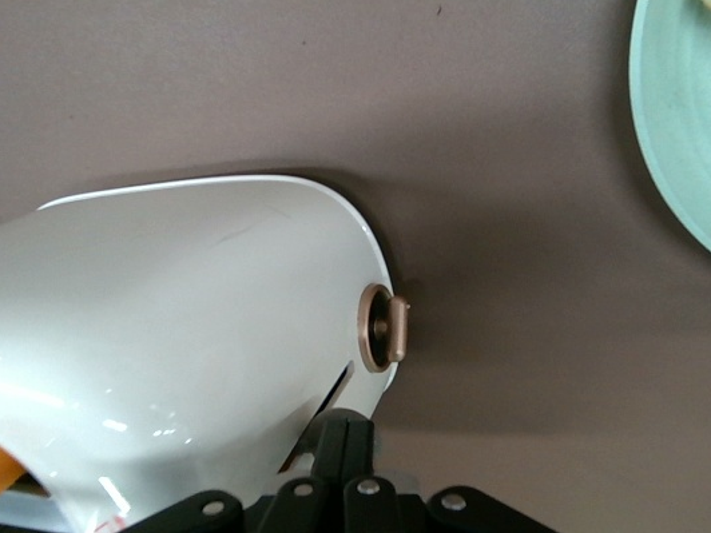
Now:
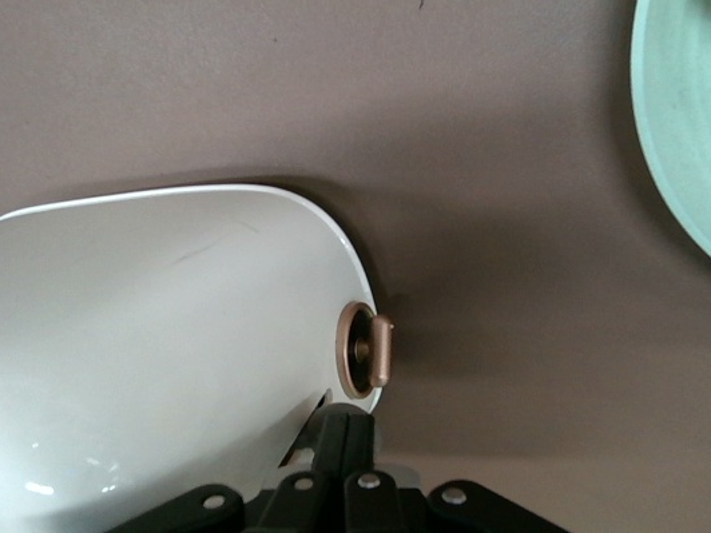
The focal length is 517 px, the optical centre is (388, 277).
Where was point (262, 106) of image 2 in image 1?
[290, 103]
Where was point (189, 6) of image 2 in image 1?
[225, 10]
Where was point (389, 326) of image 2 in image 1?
[406, 306]
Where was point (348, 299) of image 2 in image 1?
[368, 282]
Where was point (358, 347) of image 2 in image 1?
[378, 326]
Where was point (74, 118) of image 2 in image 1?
[115, 113]
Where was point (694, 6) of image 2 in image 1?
[688, 14]
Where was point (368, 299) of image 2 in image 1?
[386, 282]
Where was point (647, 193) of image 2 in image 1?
[645, 185]
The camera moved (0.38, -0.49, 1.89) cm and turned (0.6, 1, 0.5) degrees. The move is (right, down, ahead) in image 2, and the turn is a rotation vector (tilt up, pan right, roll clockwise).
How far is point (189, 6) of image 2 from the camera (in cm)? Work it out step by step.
Same point in image 1: (225, 10)
Lens distortion: small
With the camera's turn undone = (225, 10) rotated by (-0.6, -1, -0.5) degrees = (214, 17)
Disparity in x = 214 − 189 = 25 px
Pixels from centre = 214 − 388 = -174 px
Depth = (focal length × move right − pixels from centre × move ahead) / disparity = (517 × 0.38 − (-174) × 1.89) / 25 = (196.46 − (-328.86)) / 25 = 525.32 / 25 = 21.0 cm
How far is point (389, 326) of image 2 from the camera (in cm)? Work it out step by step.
Same point in image 1: (406, 306)
Lens distortion: small
With the camera's turn undone = (406, 306) rotated by (-0.6, -1, -0.5) degrees = (397, 311)
Disparity in y = 311 − 326 = -15 px
Pixels from centre = 311 − 277 = 34 px
Depth = (focal length × move down − pixels from centre × move ahead) / disparity = (517 × (-0.49) − 34 × 1.89) / (-15) = (-253.33 − 64.26) / (-15) = -317.59 / (-15) = 21.2 cm
